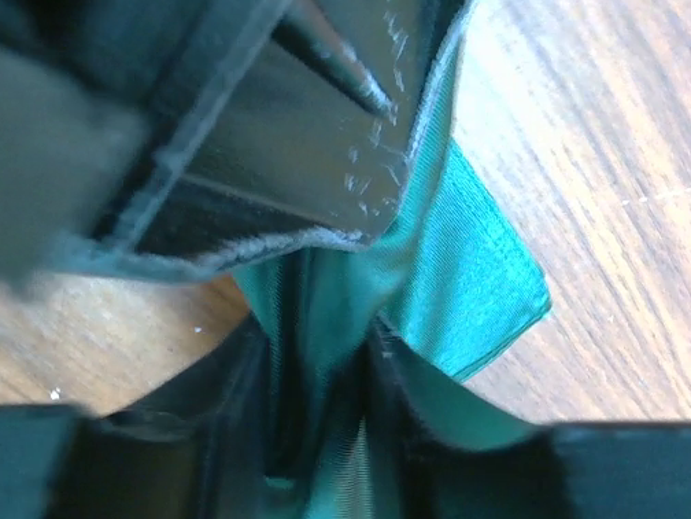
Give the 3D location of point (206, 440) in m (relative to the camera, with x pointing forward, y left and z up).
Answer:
(0.062, 0.016, -0.021)

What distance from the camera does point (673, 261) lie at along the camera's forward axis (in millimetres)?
166

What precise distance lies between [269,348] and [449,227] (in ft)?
0.188

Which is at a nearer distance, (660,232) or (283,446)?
(283,446)

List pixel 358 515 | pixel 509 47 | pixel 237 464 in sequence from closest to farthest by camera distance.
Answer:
pixel 237 464 < pixel 509 47 < pixel 358 515

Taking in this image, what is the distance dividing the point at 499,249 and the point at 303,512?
0.089 meters

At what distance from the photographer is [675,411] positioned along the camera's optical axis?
0.645ft

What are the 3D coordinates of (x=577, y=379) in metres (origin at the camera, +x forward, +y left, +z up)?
(0.182, -0.077, -0.040)

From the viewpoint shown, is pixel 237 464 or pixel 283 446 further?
pixel 283 446

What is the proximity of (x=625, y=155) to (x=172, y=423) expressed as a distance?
134mm

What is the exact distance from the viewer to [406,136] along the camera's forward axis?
8.4 centimetres

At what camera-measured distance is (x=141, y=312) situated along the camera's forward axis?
0.144 metres

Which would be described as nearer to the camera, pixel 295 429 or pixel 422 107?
pixel 422 107

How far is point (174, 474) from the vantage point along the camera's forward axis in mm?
47

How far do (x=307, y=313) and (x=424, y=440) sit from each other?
0.242 feet

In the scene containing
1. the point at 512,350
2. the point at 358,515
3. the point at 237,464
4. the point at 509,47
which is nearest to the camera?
the point at 237,464

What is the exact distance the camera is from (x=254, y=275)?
0.129 meters

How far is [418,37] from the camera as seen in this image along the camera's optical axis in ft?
0.227

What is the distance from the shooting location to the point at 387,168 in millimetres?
86

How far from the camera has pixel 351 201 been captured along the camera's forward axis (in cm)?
8.2

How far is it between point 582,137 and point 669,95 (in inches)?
0.97

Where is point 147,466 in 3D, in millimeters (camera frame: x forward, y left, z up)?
(45, 17, -17)

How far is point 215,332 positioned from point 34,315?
0.157ft
